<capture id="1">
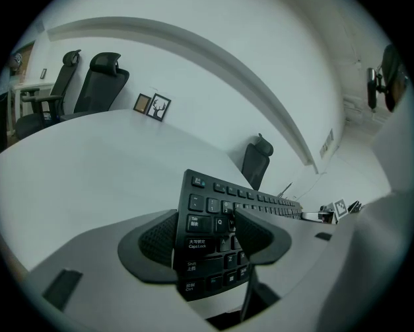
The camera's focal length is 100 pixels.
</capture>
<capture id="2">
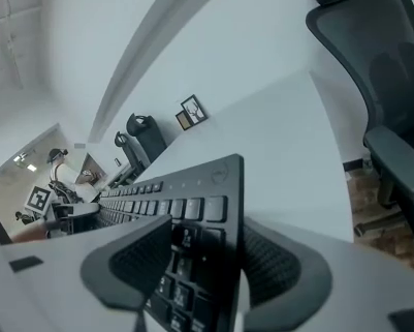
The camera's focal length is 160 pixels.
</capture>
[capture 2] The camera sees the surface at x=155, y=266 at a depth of 96 mm.
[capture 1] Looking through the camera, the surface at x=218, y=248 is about 93 mm away.
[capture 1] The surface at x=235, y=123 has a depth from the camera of 811 mm.
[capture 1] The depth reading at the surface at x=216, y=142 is 863 mm.
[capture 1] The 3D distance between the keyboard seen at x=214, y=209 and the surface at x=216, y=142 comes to 801 mm.
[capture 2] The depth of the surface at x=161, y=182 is 149 mm.
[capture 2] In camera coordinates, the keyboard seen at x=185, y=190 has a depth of 129 mm.
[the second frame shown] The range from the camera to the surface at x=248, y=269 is 88 mm.
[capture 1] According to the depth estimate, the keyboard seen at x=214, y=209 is 108 mm from the camera.
